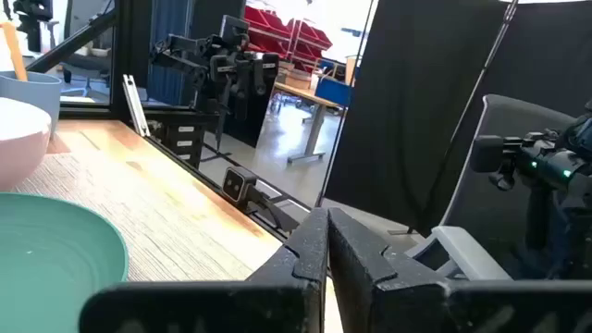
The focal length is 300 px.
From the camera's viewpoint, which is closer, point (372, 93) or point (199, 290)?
point (199, 290)

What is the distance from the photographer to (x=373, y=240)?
77 millimetres

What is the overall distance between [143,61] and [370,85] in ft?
2.798

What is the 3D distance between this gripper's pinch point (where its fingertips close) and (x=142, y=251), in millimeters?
299

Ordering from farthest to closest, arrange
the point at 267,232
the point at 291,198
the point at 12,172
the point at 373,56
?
the point at 373,56, the point at 291,198, the point at 267,232, the point at 12,172

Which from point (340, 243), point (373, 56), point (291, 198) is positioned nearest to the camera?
point (340, 243)

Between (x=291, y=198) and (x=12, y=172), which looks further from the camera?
(x=291, y=198)

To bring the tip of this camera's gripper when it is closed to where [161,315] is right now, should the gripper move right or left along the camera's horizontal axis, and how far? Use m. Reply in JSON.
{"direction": "left", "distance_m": 0.027}

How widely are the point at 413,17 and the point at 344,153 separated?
0.599 metres

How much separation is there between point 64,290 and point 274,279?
285 millimetres

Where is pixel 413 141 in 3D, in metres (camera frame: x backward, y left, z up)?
(-1.299, -0.500, 0.119)

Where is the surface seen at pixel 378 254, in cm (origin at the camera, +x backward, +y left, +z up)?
(-6.9, -1.8, -2.0)

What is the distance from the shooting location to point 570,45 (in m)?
1.068

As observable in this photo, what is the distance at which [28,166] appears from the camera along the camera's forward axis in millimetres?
349

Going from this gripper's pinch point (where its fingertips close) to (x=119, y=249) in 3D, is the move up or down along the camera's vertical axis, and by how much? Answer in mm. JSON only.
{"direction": "down", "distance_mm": 53}

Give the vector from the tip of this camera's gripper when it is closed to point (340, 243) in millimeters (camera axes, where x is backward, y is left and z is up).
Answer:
(27, -1, -1)

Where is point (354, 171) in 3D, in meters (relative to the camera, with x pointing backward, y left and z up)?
(-1.338, -0.250, -0.009)

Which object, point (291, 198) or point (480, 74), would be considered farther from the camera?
point (480, 74)

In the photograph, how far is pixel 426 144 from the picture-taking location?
1299 millimetres

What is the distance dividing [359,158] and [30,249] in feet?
3.850

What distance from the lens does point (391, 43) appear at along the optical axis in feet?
3.899

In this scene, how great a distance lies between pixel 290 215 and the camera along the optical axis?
47.0cm

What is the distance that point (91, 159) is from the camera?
48.9cm

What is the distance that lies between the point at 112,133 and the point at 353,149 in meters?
0.937

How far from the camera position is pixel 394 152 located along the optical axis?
4.303ft

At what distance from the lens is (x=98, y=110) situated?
2.235 feet

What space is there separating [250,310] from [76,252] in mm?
327
